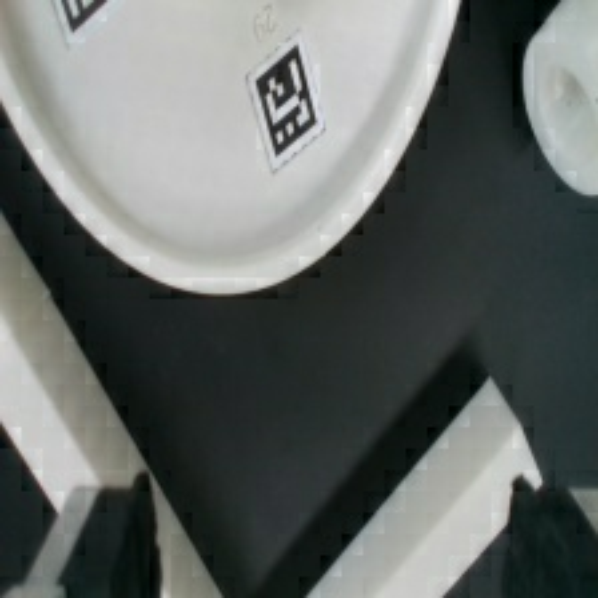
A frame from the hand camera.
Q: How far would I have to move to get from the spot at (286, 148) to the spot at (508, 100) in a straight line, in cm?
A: 9.9
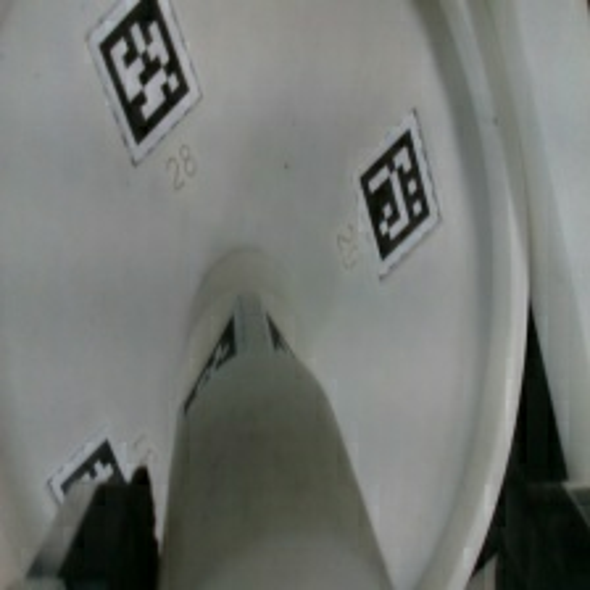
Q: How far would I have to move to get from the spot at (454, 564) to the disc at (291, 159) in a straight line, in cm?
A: 11.3
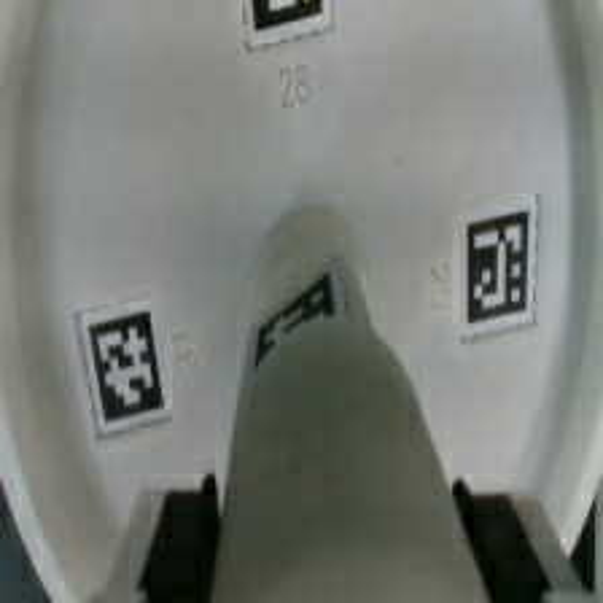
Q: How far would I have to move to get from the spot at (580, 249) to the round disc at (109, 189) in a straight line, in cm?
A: 15.1
